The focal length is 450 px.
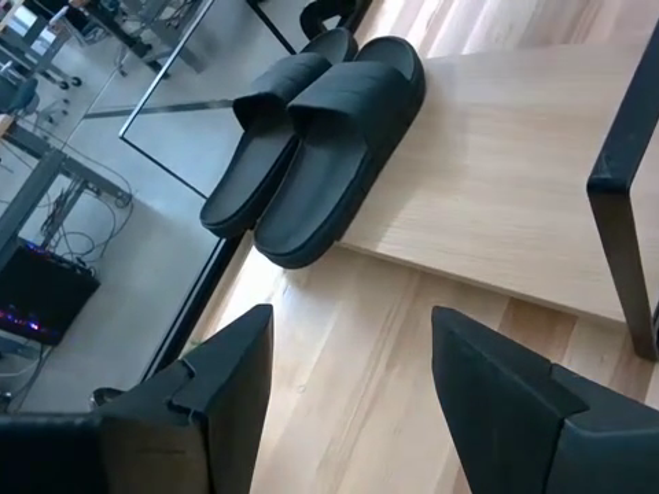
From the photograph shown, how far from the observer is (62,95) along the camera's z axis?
384.9 cm

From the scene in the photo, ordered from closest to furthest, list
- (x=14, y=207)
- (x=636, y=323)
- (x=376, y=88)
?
(x=636, y=323) → (x=376, y=88) → (x=14, y=207)

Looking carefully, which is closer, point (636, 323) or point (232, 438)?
point (232, 438)

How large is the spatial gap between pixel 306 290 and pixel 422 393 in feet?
0.531

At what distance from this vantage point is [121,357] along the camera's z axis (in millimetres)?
2158

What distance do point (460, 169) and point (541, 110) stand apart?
0.071 meters

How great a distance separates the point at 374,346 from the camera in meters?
0.373

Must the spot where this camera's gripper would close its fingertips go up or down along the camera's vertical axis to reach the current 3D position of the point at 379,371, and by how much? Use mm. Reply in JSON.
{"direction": "down", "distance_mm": 80}

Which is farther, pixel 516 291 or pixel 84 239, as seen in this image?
pixel 84 239

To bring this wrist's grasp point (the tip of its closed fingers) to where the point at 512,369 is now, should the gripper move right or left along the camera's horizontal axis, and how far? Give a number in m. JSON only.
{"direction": "right", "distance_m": 0.022}

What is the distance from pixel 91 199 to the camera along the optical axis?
2967 millimetres

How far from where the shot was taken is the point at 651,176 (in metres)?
0.267

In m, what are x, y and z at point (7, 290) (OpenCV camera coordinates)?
(-1.765, 0.237, 2.372)

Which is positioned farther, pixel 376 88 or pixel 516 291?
pixel 376 88

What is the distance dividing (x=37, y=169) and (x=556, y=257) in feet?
9.613

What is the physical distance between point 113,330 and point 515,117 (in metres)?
2.432

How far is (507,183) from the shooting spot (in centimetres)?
32.2

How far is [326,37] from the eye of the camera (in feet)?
1.642

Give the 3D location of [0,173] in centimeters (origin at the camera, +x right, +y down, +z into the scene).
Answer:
(-203.6, -45.5, 268.2)

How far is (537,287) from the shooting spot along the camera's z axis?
0.893ft

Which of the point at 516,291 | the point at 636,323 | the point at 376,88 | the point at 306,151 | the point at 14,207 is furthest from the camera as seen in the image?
the point at 14,207

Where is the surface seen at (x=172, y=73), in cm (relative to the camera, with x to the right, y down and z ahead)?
(-117.5, -129.7, 329.0)

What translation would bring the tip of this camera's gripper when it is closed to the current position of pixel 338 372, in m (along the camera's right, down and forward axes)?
(0.000, 0.087, 0.270)

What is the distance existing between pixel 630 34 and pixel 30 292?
287.2 cm

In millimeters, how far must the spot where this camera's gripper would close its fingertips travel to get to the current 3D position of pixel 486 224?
232

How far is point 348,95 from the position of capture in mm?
370

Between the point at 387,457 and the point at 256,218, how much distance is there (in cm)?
25.1
